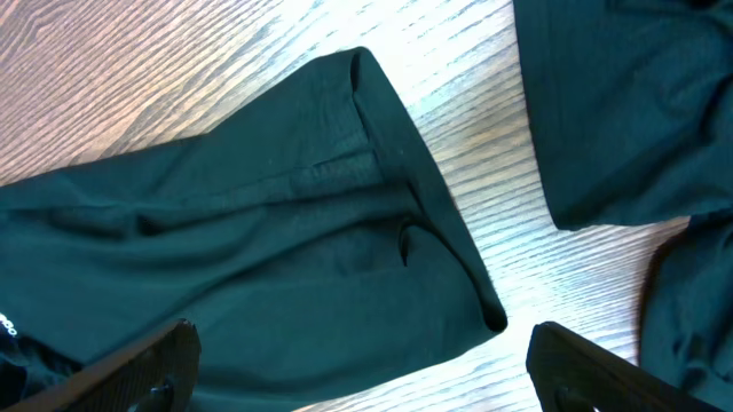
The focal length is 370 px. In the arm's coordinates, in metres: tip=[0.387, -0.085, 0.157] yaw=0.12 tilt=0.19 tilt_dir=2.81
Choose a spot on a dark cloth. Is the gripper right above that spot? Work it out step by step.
Dark cloth: at (270, 229)
Where the gripper would land: (405, 175)
Gap right in the picture ≈ -0.096 m
Gap up in the picture ≈ -0.046 m
Picture right, in the arm's axes = (cos(yaw), sin(yaw)) = (cos(0.12), sin(0.12)) = (0.993, 0.120)
Picture up, in the arm's axes = (-sin(yaw), cos(yaw)) = (-0.120, 0.993)
Move = gap right * picture right + gap up * picture up = -0.096 * (0.993, 0.120) + (-0.046) * (-0.120, 0.993) = (-0.090, -0.057) m
Target = tip + move = (0.387, -0.085) + (-0.090, -0.057) = (0.297, -0.142) m
Distance to move = sqrt((-0.090)^2 + (-0.057)^2) = 0.107 m
Lined up (within 0.02 m)? 0.107 >= 0.02, so no
